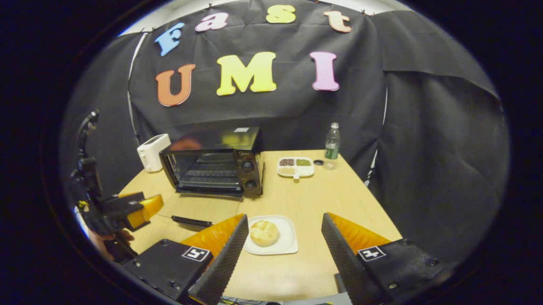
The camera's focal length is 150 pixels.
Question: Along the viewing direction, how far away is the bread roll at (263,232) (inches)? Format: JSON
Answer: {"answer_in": 12}

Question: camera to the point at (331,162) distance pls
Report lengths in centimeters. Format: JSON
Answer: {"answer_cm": 59}

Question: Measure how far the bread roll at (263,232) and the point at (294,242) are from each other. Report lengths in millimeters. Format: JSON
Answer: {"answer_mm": 81}

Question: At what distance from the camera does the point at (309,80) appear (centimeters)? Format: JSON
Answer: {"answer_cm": 77}

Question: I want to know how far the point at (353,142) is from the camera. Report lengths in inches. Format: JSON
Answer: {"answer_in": 35}

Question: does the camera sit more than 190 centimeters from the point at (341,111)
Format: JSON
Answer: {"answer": false}

